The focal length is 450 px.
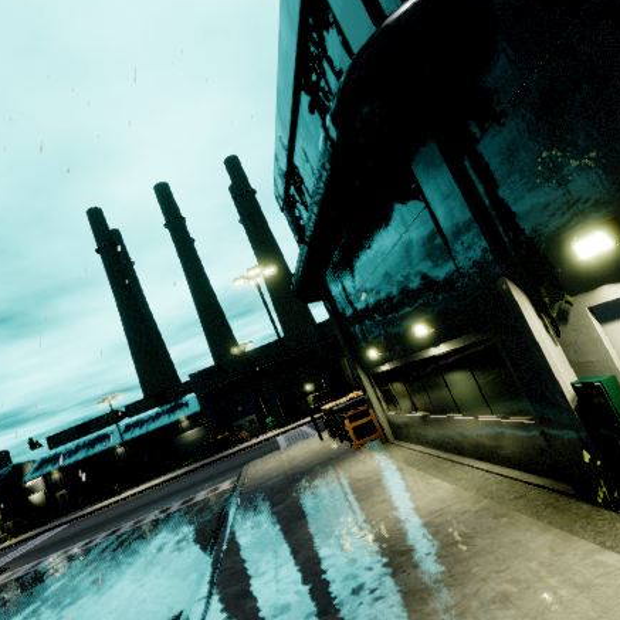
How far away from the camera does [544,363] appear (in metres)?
6.48

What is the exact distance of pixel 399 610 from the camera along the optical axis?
17.5ft

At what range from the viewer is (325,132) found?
7566 millimetres

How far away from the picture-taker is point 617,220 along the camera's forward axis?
16.0 ft

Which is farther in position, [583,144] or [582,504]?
[582,504]

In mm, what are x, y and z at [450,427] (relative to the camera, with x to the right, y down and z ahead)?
(3299, 2840, 11182)

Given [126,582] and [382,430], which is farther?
[382,430]

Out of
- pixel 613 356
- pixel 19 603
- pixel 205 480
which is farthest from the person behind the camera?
pixel 205 480

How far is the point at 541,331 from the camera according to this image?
21.0 feet

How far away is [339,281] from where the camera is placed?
15673 millimetres

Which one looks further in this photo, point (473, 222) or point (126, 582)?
point (126, 582)

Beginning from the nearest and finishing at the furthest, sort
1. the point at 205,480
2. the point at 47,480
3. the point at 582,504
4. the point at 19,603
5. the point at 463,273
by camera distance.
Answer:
the point at 582,504, the point at 463,273, the point at 19,603, the point at 205,480, the point at 47,480

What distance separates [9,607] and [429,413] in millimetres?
15632

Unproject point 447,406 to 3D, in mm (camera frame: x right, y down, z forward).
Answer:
(3233, 2333, 11201)

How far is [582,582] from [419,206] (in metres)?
5.98

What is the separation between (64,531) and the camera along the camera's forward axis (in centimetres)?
3351

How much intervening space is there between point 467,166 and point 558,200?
163 cm

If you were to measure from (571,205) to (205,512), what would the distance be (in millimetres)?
17316

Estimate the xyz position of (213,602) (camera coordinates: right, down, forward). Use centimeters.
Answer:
(-170, 511, 761)

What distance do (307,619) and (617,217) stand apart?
19.5 ft

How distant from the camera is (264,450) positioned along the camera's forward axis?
34.4 metres

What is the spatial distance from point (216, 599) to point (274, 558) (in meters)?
1.40

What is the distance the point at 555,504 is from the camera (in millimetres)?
7032
